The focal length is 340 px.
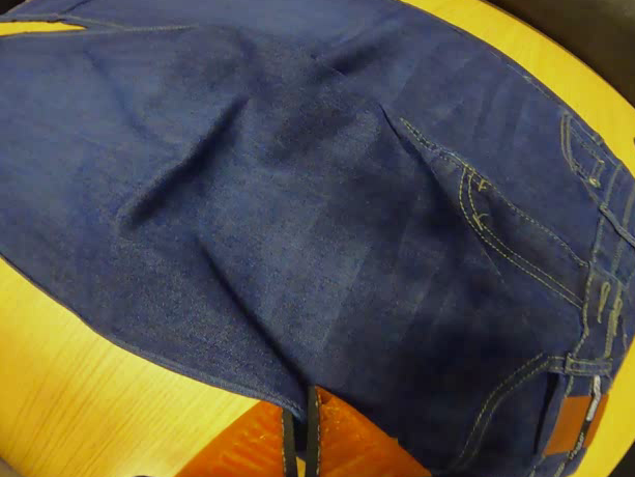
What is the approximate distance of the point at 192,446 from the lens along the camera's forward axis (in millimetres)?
124

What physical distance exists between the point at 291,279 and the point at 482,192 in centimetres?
11.3

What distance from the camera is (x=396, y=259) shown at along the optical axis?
14.9 centimetres

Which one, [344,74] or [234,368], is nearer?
[234,368]

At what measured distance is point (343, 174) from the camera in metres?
0.16

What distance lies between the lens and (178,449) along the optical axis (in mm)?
123

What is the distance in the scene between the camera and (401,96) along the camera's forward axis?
0.577ft

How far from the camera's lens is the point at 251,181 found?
0.15 meters

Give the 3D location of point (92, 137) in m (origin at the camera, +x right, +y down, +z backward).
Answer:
(-0.128, -0.069, -0.152)

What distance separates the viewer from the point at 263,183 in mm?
151

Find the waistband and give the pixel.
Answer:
(603, 292)

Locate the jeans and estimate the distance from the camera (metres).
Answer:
[277,188], 0.151 metres

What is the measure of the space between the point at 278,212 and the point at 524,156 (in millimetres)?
154

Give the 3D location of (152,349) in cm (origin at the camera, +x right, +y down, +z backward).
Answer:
(-7.3, 5.6, -12.7)

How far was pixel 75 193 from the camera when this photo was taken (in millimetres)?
143

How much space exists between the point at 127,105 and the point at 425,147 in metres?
0.17

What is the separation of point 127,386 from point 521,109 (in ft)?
1.00
